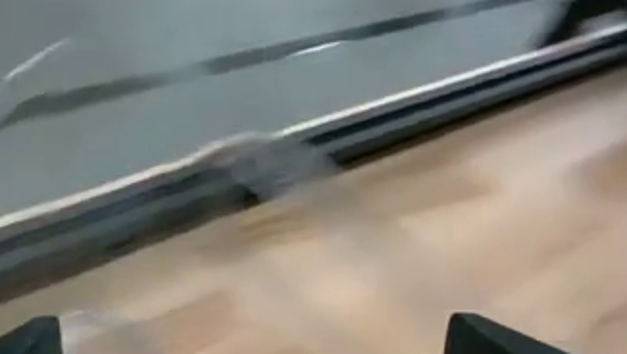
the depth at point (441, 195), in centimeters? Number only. 33.8
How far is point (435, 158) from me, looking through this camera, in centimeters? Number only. 36.2
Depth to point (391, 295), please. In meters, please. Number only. 0.276
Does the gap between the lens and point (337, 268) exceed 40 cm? no
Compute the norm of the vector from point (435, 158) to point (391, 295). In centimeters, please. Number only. 11.1
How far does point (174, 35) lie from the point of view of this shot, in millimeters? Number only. 1993
